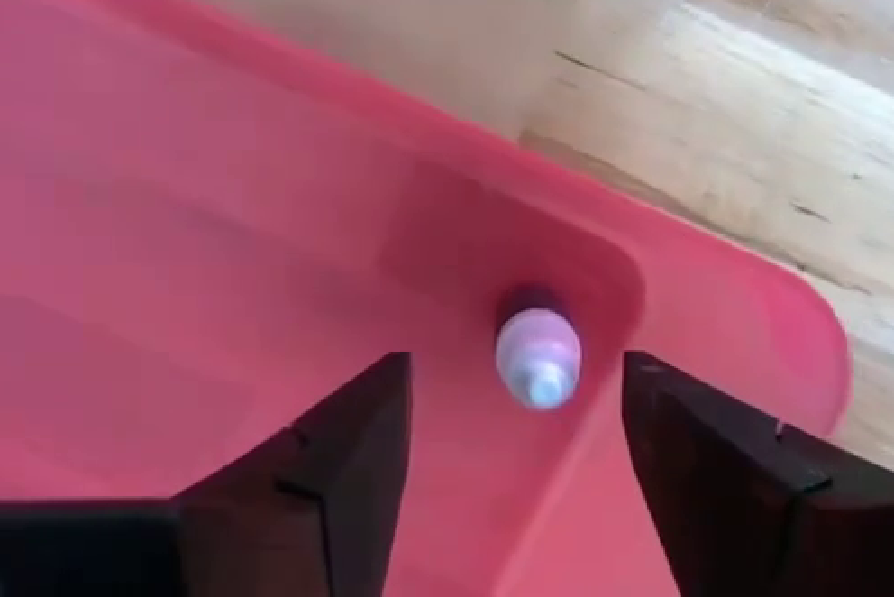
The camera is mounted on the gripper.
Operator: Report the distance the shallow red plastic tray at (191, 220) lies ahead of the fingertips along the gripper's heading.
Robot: 0.051 metres.
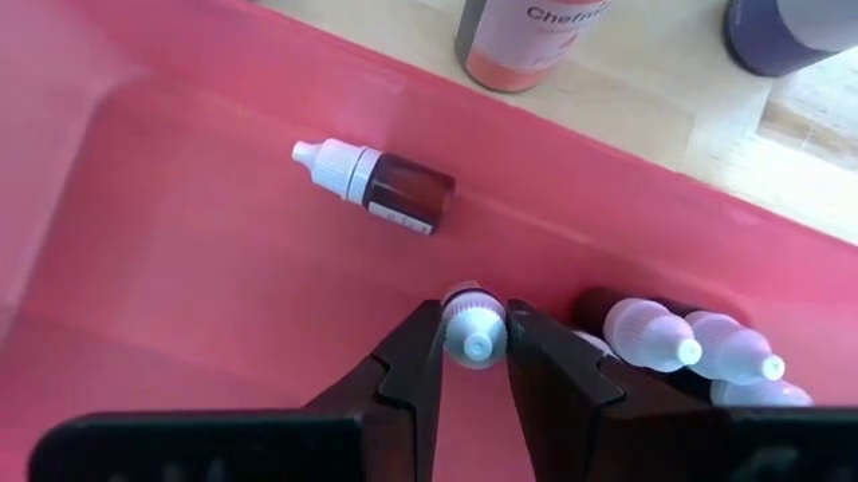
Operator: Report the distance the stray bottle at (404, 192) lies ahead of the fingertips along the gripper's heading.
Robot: 0.028 metres.
